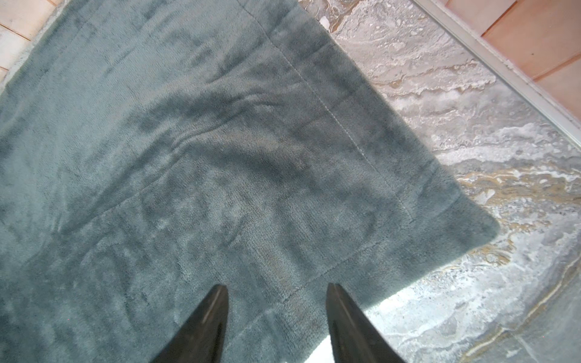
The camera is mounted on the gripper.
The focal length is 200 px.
(1) Is the pillowcase at [188, 157] at less than 58 centimetres from the camera?
Options: Yes | No
Solution: Yes
(2) Could you tell me how far apart point [345, 238] and the pillowcase at [188, 157] really are?
Options: 5.4 centimetres | 10.0 centimetres | 34.7 centimetres | 18.7 centimetres
Solution: 18.7 centimetres
(3) Tell me which of point [425, 318] and point [76, 327] is more distant from the lens.
Options: point [425, 318] | point [76, 327]
Solution: point [76, 327]
(4) Calculate the distance from point [293, 168] to point [317, 27].
Options: 9.5 centimetres | 13.9 centimetres
Solution: 13.9 centimetres
(5) What distance is point [317, 27] from the camera at?
Options: 21.2 centimetres | 14.7 centimetres
Solution: 21.2 centimetres
